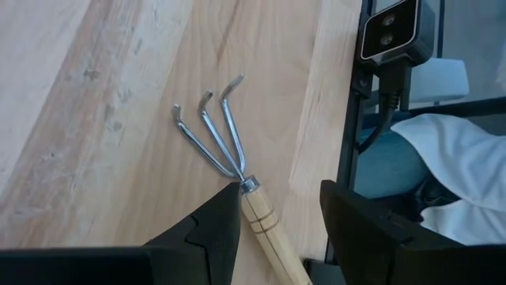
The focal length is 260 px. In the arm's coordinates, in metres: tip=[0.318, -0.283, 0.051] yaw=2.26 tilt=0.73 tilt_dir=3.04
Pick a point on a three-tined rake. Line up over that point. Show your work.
Three-tined rake: pixel (214, 134)
Going straight down, the gripper lands at: (225, 187)
Error right in the image ≈ -0.008 m
Error up in the image ≈ 0.031 m
Image right, in the arm's axes = (cos(yaw), sin(yaw)) = (cos(2.26), sin(2.26)) = (-0.636, 0.772)
Image up, in the arm's axes = (-sin(yaw), cos(yaw)) = (-0.772, -0.636)
Move = error right * image right + error up * image up = -0.008 * (-0.636, 0.772) + 0.031 * (-0.772, -0.636) = (-0.019, -0.026) m
Target = tip + move = (0.318, -0.283) + (-0.019, -0.026) = (0.299, -0.309) m
Length of the move = sqrt((-0.019)^2 + (-0.026)^2) = 0.032 m
Lined up to begin with (within 0.02 m)? 0.032 >= 0.02, so no
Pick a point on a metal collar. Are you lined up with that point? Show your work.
Metal collar: pixel (249, 186)
Going straight down, the gripper lands at: (225, 187)
Error right in the image ≈ 0.010 m
Error up in the image ≈ 0.001 m
Image right, in the arm's axes = (cos(yaw), sin(yaw)) = (cos(2.26), sin(2.26)) = (-0.636, 0.772)
Image up, in the arm's axes = (-sin(yaw), cos(yaw)) = (-0.772, -0.636)
Move = error right * image right + error up * image up = 0.010 * (-0.636, 0.772) + 0.001 * (-0.772, -0.636) = (-0.007, 0.007) m
Target = tip + move = (0.318, -0.283) + (-0.007, 0.007) = (0.311, -0.276) m
Length of the move = sqrt((-0.007)^2 + 0.007^2) = 0.010 m
Lined up (within 0.02 m)? 0.010 < 0.02, so yes
